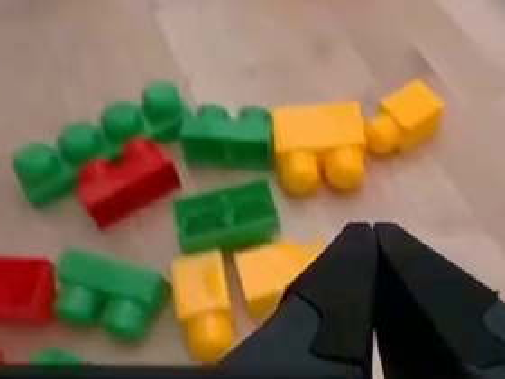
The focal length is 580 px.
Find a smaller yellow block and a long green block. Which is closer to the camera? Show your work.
Smaller yellow block: at (271, 264), depth ~ 35.1 cm
Long green block: at (228, 139), depth ~ 40.2 cm
Comparison: 35.1 < 40.2
Closer to the camera: smaller yellow block
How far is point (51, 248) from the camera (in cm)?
39.0
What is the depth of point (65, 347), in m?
0.351
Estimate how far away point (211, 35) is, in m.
0.505
